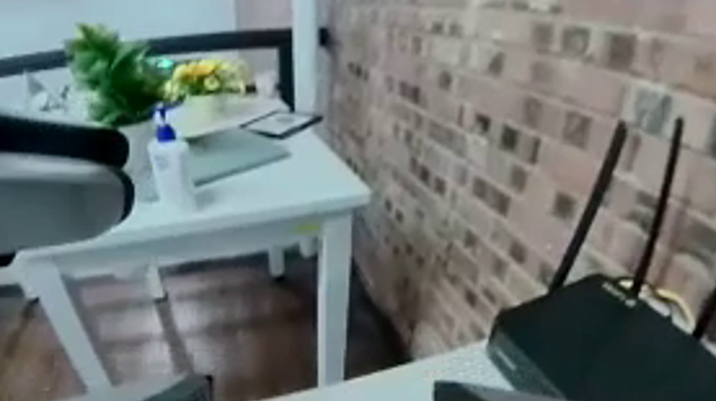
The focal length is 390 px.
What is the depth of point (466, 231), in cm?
79.0
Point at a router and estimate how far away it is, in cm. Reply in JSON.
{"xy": [590, 342], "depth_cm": 28.5}
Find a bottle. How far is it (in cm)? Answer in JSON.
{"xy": [171, 159], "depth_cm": 53.8}
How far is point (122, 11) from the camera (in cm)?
464.6
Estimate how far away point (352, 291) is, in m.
1.51
